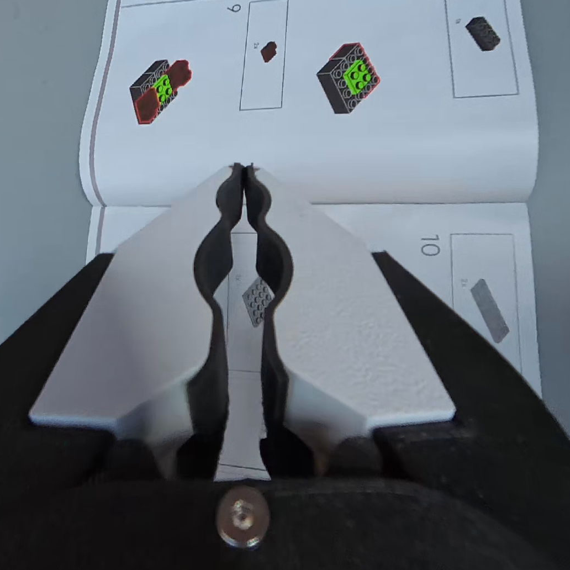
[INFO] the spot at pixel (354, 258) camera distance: 3.8 in
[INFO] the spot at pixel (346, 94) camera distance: 6.6 in
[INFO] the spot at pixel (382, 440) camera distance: 2.7 in
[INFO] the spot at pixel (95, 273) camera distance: 3.5 in
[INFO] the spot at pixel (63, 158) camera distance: 7.6 in
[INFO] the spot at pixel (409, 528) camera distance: 2.2 in
